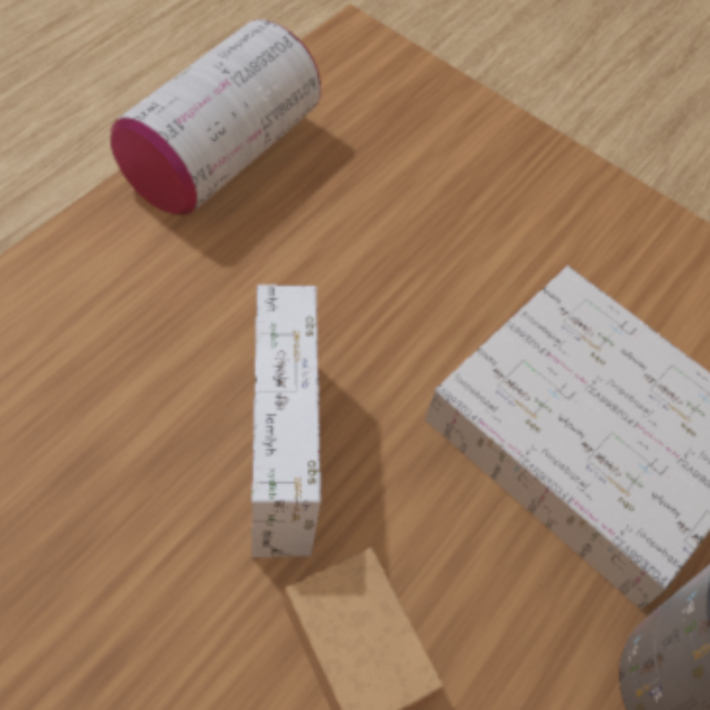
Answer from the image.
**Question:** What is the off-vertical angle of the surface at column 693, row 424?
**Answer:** 90°

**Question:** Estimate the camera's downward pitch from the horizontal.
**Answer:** 59°

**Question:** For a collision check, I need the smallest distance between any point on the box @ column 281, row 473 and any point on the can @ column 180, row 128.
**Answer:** 90 mm

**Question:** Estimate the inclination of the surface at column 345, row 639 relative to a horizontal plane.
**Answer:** 0°

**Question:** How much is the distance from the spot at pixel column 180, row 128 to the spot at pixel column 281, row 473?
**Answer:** 212 mm

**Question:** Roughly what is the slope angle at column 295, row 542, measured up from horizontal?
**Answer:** 90°

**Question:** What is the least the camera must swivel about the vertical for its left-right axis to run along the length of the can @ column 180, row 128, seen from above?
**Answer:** 53°

